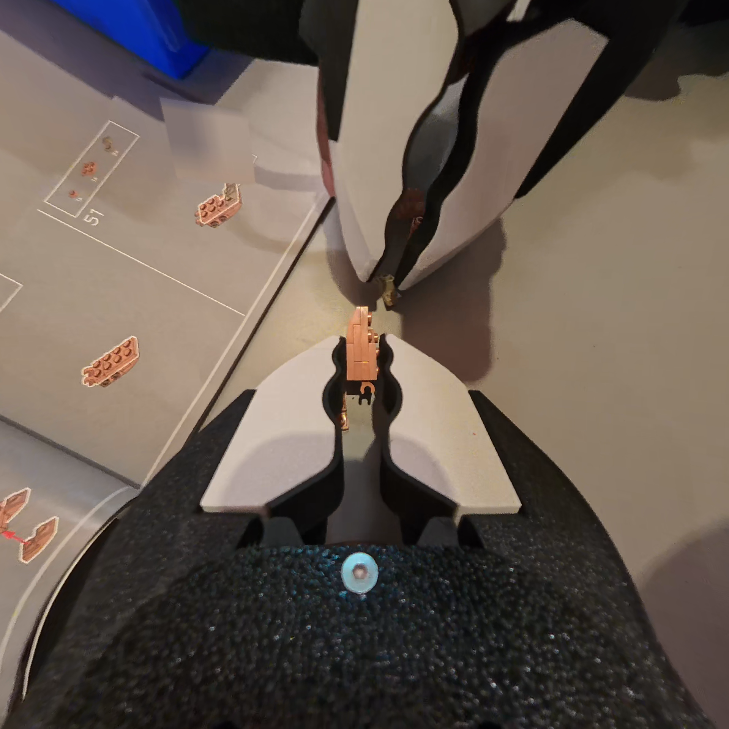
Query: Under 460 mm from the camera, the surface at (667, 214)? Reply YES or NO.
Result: YES.
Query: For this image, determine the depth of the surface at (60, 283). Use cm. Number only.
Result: 14.6
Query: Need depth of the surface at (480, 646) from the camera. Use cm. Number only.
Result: 4.2
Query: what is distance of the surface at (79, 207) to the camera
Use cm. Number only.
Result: 15.4
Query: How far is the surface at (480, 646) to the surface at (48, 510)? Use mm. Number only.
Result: 140
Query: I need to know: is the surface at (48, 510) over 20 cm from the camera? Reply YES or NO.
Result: NO.
